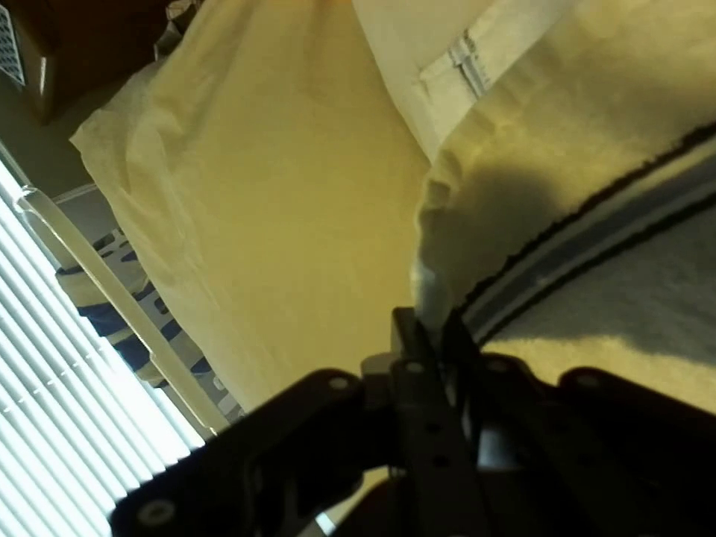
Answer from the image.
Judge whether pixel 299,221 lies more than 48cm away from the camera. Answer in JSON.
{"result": false}
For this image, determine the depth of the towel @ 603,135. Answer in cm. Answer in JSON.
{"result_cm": 15}
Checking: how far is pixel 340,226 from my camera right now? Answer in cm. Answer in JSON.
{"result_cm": 36}
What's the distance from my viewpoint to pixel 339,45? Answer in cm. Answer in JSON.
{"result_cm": 32}
